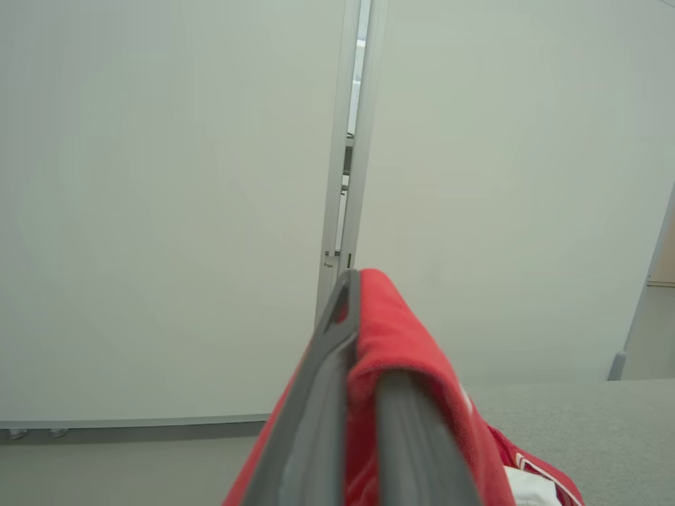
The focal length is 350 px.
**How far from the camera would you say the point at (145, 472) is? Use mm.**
735 mm

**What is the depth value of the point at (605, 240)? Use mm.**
930 mm

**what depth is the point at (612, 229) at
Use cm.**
92.8 cm

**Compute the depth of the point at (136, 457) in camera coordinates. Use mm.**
772 mm

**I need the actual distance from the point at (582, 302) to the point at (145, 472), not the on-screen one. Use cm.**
118.5 cm

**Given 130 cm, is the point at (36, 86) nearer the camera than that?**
yes

